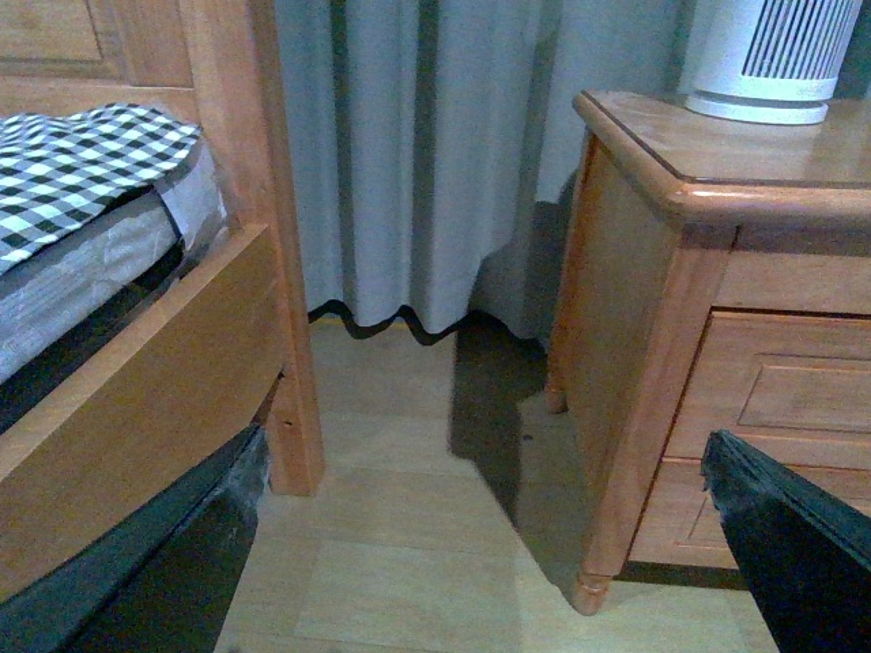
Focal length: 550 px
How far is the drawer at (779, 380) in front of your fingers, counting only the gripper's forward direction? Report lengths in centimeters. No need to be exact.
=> 26 cm.
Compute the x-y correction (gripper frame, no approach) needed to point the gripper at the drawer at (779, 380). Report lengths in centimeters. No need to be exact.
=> Right: 26 cm, down: 17 cm.
